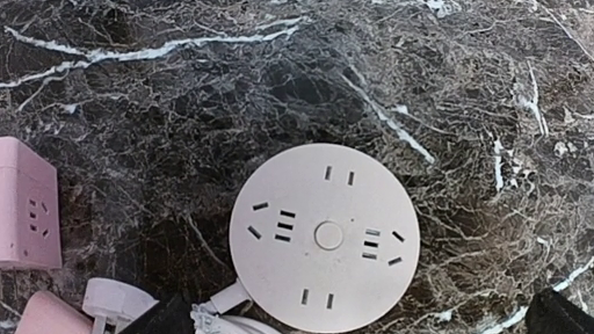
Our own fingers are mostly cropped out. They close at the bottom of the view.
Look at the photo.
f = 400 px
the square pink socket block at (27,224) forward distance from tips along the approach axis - 1.6 inches
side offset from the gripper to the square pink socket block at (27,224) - Left by 6.2 inches
